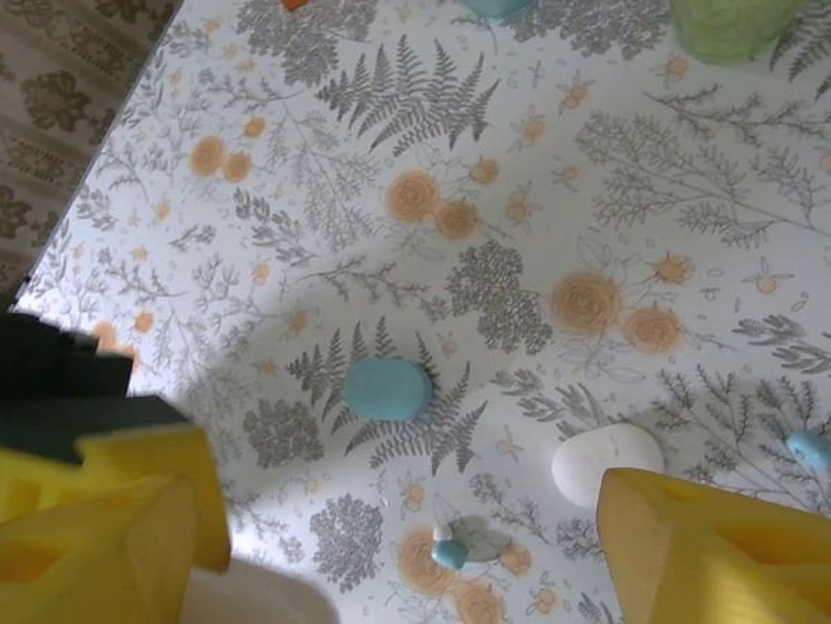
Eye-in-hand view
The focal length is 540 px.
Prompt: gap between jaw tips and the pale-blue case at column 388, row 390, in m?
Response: 0.266 m

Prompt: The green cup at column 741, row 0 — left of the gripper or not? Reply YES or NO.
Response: NO

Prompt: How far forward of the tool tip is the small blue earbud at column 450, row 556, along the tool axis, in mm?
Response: 162 mm

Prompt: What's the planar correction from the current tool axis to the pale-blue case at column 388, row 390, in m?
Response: Left 0.002 m and down 0.139 m

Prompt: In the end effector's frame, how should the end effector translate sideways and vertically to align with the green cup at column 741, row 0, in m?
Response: Right 0.177 m and up 0.090 m

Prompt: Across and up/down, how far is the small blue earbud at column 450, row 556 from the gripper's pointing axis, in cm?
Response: Right 3.6 cm and down 21.7 cm

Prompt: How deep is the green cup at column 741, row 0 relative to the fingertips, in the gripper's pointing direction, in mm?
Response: 236 mm

